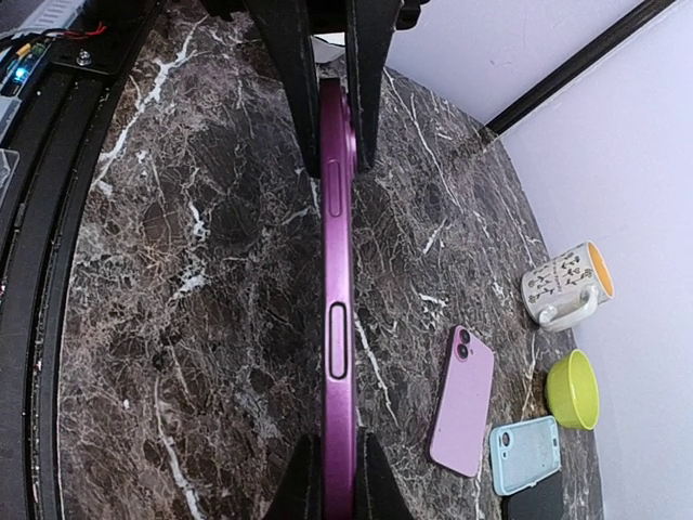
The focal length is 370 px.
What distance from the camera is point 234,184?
287 millimetres

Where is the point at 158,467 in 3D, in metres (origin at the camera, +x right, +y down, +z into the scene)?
(-0.101, 0.117, 0.171)

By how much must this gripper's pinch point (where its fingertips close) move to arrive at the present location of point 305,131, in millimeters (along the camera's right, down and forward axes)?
(-10, -93, 21)

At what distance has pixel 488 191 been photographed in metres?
0.571

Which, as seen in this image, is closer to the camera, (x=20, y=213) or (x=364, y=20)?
(x=364, y=20)

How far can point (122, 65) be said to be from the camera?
0.262 metres

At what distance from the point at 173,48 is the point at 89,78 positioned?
0.103 metres

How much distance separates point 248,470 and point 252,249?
15.6 centimetres

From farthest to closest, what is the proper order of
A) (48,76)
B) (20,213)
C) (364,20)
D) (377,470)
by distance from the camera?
(48,76) > (20,213) > (364,20) > (377,470)

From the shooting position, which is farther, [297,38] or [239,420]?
[239,420]

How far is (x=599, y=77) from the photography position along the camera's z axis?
0.580 m

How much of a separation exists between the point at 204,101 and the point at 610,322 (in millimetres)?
699

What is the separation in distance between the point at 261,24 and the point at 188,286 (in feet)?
0.581

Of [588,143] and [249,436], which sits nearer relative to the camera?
[249,436]

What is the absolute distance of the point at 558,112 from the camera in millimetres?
664

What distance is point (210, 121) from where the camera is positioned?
0.983 ft

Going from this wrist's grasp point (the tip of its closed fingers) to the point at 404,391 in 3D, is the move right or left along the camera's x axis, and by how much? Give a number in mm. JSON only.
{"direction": "right", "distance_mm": 57}

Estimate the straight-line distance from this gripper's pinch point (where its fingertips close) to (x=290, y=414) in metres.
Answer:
0.151

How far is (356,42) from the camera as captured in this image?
0.101 meters

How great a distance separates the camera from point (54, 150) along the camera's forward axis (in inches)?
8.06

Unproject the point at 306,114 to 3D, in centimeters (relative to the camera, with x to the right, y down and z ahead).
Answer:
(-0.9, -4.6, 11.1)

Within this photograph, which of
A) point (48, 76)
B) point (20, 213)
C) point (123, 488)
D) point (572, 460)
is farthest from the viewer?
point (572, 460)

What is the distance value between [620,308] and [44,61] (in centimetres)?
84.8

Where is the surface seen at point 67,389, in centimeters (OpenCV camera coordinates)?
(-14.9, 7.2, 16.0)

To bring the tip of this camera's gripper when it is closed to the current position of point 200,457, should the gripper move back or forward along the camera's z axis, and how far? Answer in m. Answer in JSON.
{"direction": "forward", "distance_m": 0.094}

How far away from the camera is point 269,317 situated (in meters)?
0.256

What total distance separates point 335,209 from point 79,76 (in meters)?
0.299
